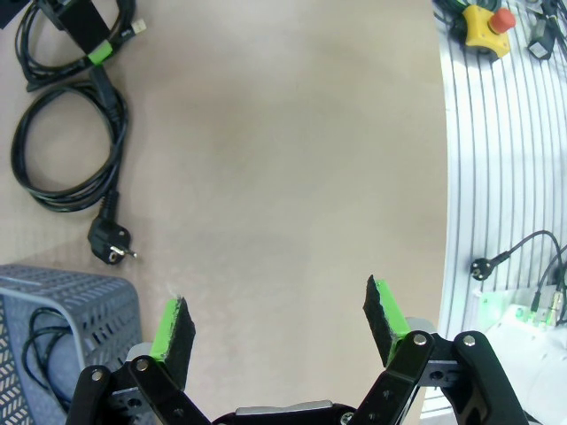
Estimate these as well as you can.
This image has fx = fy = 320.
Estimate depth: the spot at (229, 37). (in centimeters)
Around 28.7 cm.
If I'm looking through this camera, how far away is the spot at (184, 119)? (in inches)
I'd say 11.3 in.
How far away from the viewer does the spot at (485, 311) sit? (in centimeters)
About 44.4 cm.
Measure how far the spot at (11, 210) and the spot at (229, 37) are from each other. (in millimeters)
I get 316 mm.
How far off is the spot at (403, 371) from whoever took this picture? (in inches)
Estimated at 3.0 in.
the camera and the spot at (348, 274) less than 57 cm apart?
yes
